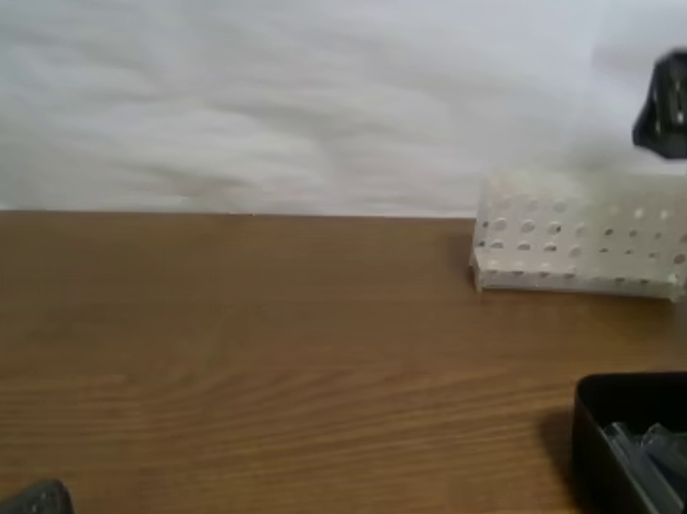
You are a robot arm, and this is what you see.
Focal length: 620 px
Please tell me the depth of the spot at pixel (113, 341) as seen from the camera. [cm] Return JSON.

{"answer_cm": 43.9}

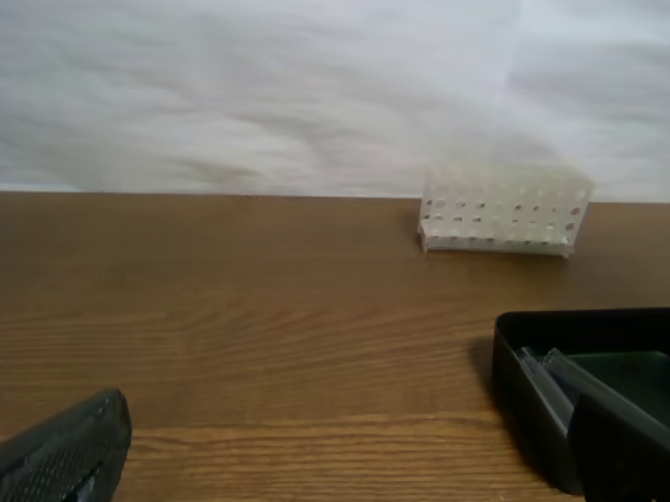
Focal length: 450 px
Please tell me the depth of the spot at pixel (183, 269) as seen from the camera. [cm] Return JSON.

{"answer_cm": 46.7}

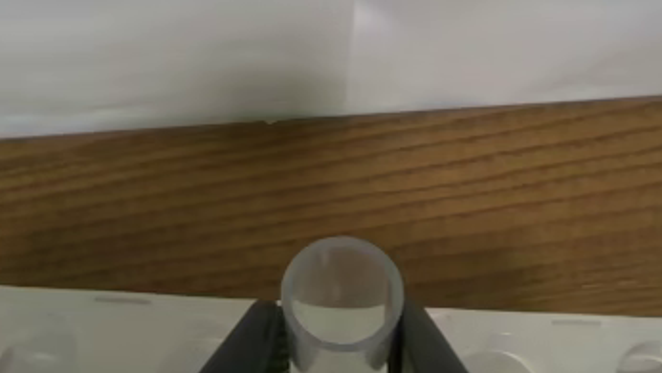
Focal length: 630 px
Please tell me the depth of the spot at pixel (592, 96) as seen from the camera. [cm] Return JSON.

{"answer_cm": 27.9}

